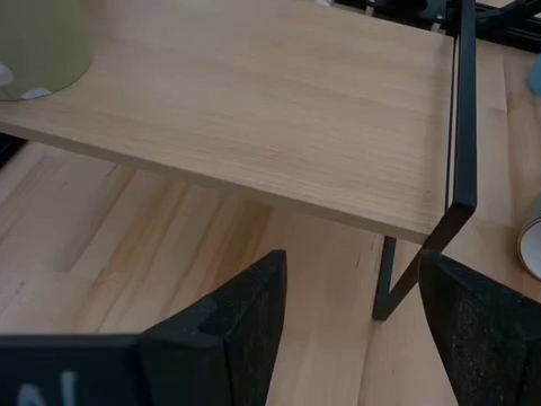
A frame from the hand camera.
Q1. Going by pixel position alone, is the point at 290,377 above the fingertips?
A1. No.

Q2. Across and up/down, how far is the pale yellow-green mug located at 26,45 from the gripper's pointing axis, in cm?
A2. Move the gripper 16.6 centimeters left and 7.0 centimeters up.

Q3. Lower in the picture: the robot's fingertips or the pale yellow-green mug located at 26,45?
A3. The robot's fingertips are lower in the picture.

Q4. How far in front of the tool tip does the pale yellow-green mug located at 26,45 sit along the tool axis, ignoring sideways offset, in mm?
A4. I'd say 108 millimeters.

